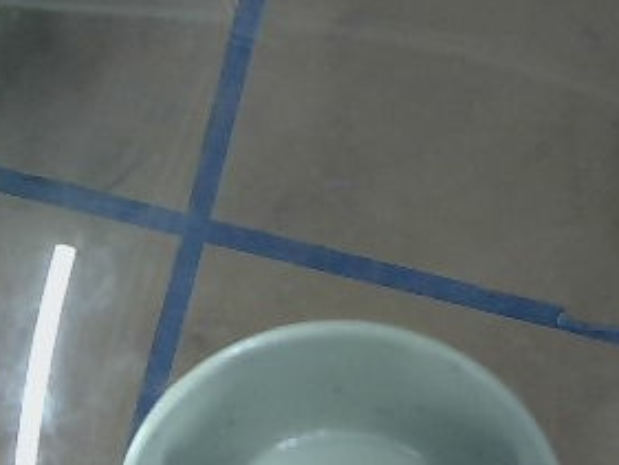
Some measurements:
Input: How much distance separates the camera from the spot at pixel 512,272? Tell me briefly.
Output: Its depth is about 417 mm.
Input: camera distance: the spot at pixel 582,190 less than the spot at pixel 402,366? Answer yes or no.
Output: no
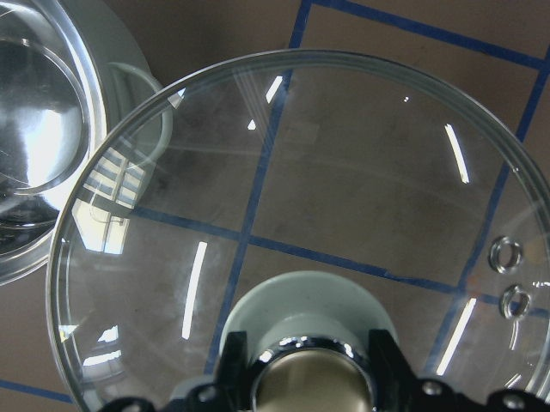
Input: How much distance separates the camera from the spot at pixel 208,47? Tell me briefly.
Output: Its depth is about 368 mm.
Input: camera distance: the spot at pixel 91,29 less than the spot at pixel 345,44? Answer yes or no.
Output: yes
